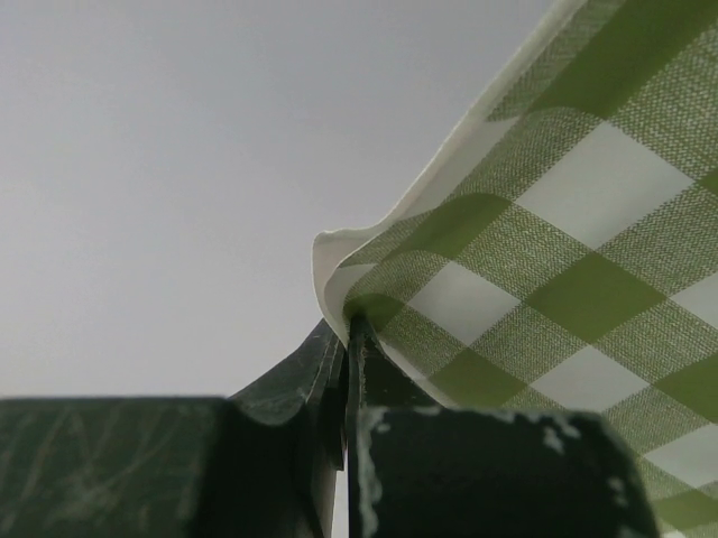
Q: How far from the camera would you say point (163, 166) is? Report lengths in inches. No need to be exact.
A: 9 in
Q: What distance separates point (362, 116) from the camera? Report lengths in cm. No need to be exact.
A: 21 cm
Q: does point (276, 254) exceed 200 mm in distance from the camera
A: yes
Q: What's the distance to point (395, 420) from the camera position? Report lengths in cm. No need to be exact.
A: 3 cm
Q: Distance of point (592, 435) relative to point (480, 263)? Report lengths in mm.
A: 102 mm
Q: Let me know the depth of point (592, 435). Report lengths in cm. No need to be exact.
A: 3 cm
